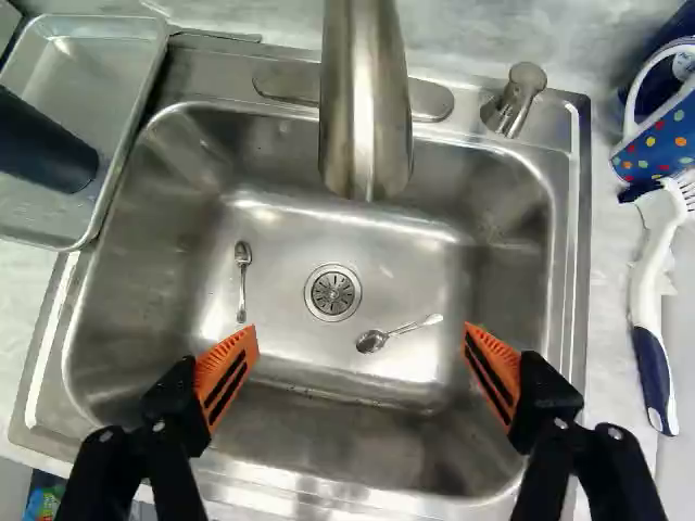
Which of these two is further from the camera: the spot at x=298, y=191, the curved metal faucet at x=364, y=107?
The spot at x=298, y=191.
Which of these two is further from the camera: the spot at x=163, y=316, the white-and-blue brush at x=648, y=271?
The spot at x=163, y=316.
Which of these two is further from the camera: the spot at x=375, y=485, the spot at x=313, y=292?
The spot at x=313, y=292.
